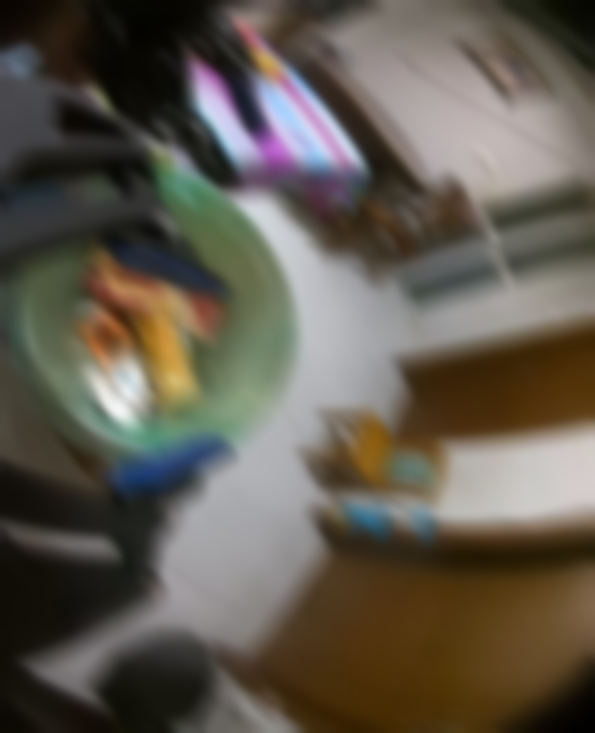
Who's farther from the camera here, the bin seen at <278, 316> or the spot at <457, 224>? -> the spot at <457, 224>
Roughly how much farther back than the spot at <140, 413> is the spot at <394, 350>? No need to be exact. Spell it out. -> one hundred seventy centimetres
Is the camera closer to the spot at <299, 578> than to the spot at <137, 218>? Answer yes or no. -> no
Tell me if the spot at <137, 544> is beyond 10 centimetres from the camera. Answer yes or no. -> no
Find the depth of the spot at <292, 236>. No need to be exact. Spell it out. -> one hundred thirty-nine centimetres
